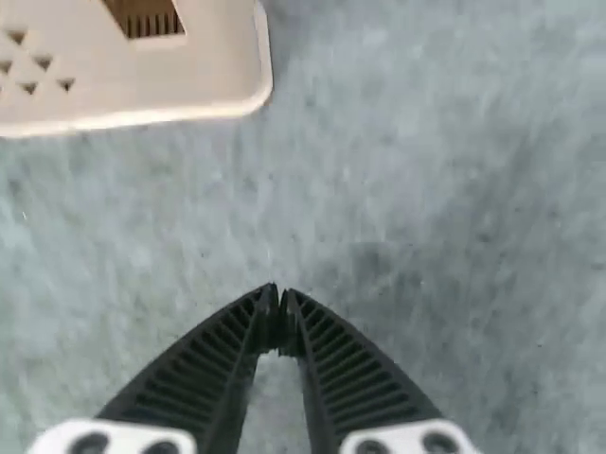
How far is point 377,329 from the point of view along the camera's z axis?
179 millimetres

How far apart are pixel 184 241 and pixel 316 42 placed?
0.116 metres

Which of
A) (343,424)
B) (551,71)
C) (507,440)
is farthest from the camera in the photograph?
(551,71)

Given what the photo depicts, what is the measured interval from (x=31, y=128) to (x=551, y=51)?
0.250m

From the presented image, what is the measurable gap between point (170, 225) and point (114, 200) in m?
0.030

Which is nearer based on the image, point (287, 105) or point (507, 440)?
point (507, 440)

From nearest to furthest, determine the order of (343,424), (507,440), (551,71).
(343,424)
(507,440)
(551,71)

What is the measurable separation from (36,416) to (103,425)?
0.140m

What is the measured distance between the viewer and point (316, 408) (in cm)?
8.7

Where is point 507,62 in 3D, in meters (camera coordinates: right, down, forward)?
(0.098, -0.075, 0.203)

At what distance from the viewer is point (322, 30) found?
0.213 m

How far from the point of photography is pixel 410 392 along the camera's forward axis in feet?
0.285

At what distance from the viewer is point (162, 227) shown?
0.638 ft

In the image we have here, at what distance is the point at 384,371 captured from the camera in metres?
0.093

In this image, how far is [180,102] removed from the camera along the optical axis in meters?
0.204

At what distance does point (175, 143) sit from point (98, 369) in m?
0.105

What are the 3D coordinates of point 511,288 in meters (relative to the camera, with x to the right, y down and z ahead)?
(0.088, 0.027, 0.179)

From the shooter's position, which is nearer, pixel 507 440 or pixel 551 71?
pixel 507 440

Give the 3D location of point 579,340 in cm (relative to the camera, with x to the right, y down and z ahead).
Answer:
(11.3, 4.7, 17.3)

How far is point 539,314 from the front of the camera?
0.176 meters

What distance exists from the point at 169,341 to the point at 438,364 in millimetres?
112

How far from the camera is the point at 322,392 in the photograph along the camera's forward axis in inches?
3.48
